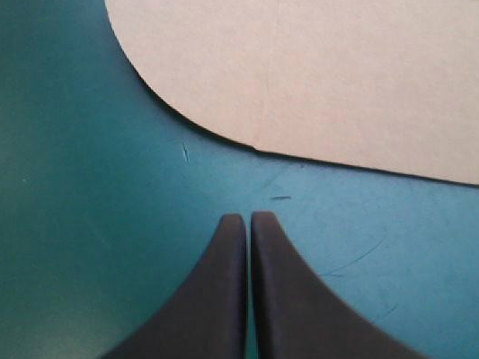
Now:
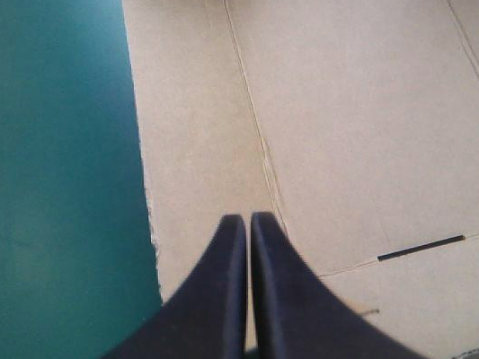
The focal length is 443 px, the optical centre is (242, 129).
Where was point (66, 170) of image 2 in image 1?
out of view
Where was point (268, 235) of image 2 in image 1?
on the gripper
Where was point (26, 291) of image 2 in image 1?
out of view
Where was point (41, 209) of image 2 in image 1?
out of view
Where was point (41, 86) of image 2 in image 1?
out of view
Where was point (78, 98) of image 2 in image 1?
out of view
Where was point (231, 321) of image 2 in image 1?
on the gripper
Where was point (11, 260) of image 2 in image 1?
out of view
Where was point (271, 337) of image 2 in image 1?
on the gripper
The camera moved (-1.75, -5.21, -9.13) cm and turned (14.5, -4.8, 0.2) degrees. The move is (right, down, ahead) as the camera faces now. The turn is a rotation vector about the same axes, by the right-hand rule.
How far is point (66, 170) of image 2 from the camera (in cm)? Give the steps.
Same point in image 1: out of view, so can't triangulate
Depth by eye ≈ 37.5 cm
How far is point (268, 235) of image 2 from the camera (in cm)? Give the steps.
Same point in image 1: it moves with the camera, so can't triangulate
Depth by eye ≈ 10.2 cm
